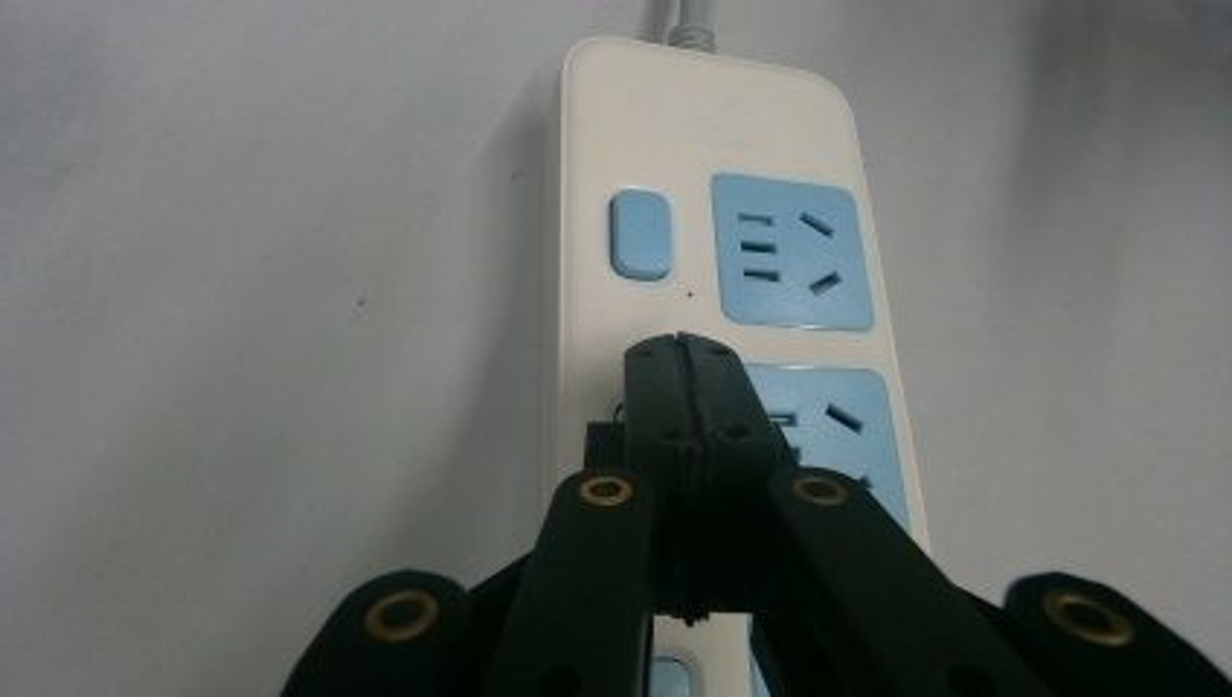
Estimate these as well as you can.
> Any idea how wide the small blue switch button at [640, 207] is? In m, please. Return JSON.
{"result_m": 0.012}
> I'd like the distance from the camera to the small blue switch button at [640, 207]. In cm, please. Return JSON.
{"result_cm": 12.5}
